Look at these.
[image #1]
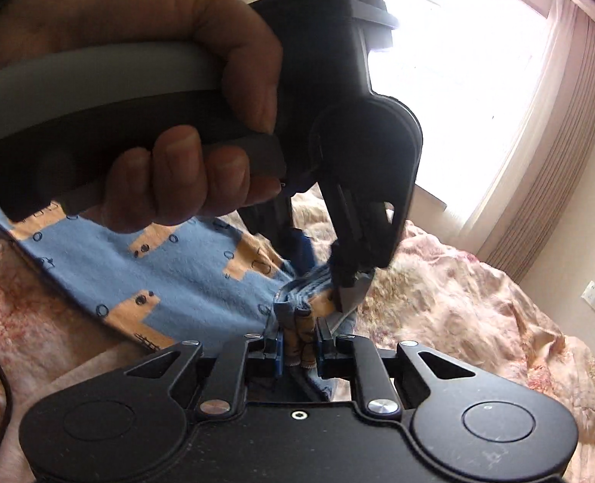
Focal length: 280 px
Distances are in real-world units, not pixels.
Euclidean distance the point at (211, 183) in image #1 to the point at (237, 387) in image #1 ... 5.9 cm
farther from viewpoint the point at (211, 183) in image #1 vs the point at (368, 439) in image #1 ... the point at (211, 183) in image #1
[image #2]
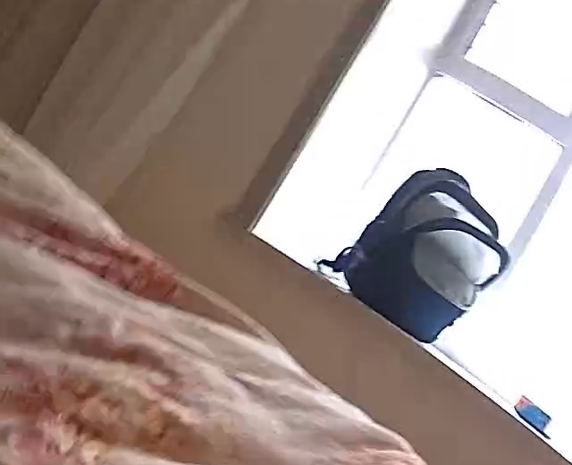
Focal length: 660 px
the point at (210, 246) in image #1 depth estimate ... 23.4 cm
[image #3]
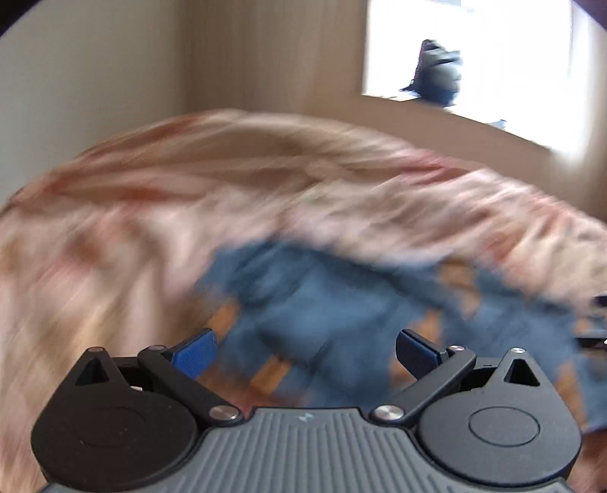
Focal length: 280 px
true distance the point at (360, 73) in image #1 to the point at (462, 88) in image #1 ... 253.6 cm
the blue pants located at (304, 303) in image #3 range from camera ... 24.4 cm
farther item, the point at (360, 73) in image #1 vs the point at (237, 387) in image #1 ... the point at (360, 73) in image #1
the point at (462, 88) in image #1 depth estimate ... 186.9 cm
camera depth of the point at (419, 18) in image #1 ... 182.7 cm
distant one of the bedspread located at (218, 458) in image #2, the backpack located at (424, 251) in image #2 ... the backpack
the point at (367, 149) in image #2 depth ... 230.8 cm
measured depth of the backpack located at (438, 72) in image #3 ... 128.9 cm
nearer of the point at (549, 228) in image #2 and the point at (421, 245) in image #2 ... the point at (421, 245) in image #2
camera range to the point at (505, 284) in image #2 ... 227.1 cm
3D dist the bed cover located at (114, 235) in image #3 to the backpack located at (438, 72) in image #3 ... 180.0 cm
